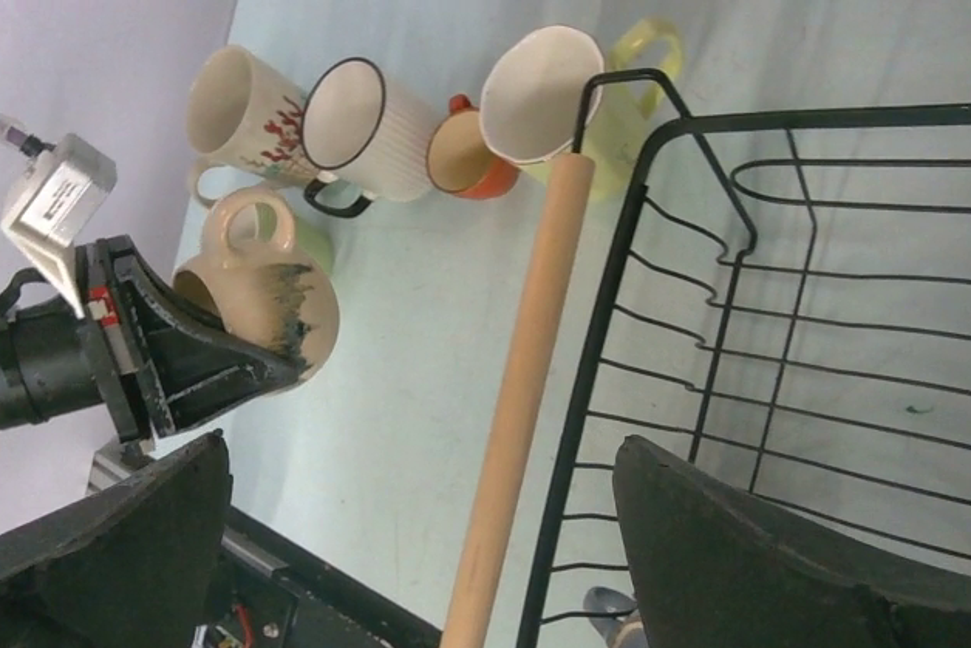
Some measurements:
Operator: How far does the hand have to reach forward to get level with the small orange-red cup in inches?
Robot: The forward offset of the small orange-red cup from the gripper's fingertips along the gripper's pointing direction is 14.2 in.
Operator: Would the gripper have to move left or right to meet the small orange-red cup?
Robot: For alignment with the small orange-red cup, the direction of travel is right.
